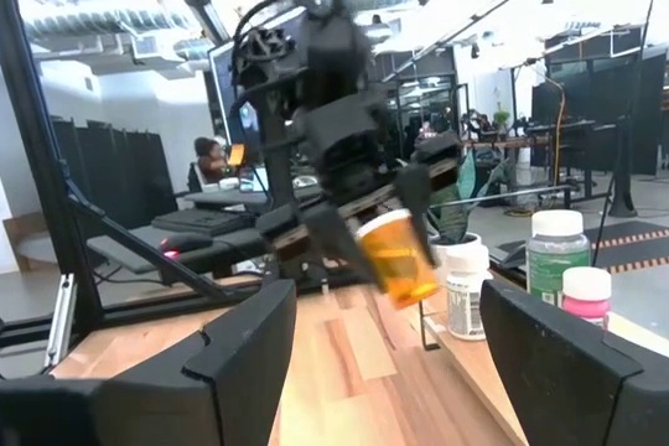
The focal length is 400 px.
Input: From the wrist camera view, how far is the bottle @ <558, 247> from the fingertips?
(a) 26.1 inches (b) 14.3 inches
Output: b
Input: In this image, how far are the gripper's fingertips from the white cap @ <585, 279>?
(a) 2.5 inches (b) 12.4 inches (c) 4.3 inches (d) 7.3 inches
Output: b
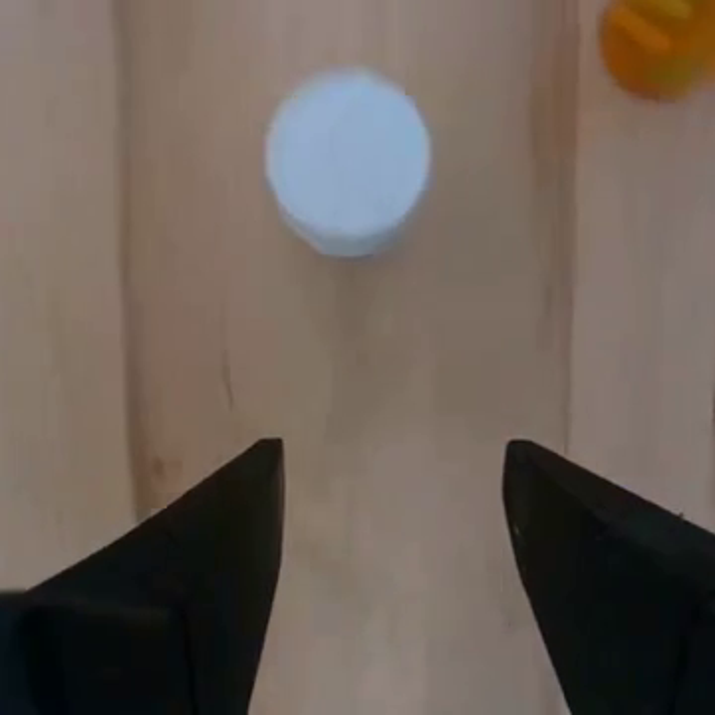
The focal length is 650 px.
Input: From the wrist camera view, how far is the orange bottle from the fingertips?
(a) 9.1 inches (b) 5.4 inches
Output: b
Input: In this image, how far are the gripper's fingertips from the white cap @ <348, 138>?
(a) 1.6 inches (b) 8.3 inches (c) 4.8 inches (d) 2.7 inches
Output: d
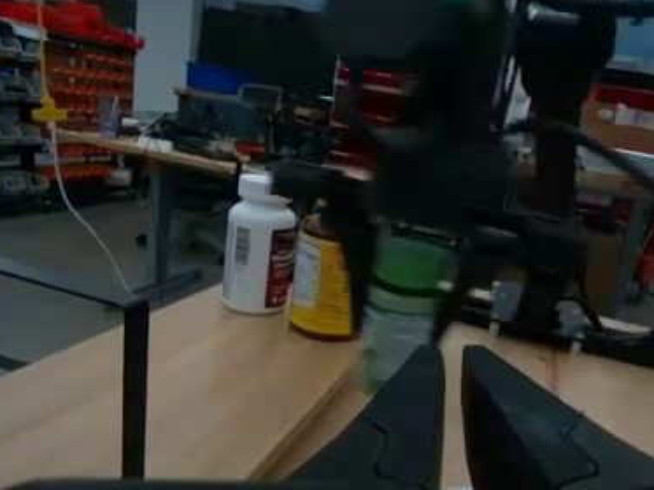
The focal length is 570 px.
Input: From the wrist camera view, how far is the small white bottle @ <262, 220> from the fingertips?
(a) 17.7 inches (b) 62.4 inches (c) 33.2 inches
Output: a
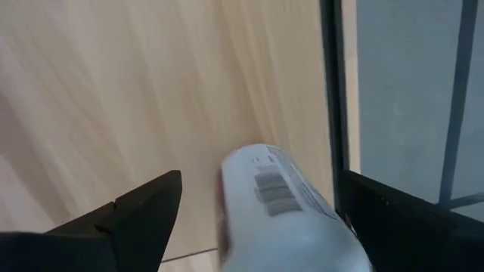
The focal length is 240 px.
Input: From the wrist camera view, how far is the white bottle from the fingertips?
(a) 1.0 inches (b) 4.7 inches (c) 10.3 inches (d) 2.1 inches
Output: a
